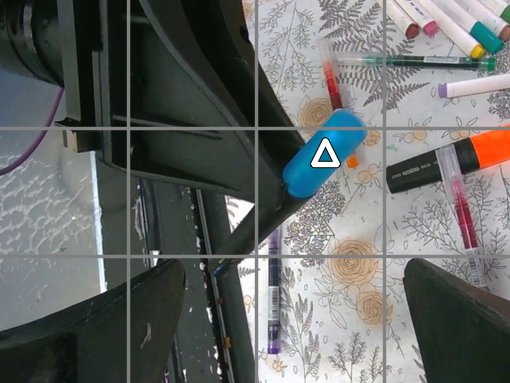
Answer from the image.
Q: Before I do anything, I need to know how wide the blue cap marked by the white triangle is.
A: 0.015 m.
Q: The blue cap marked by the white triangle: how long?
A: 0.038 m.
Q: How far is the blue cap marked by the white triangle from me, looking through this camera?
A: 0.138 m.
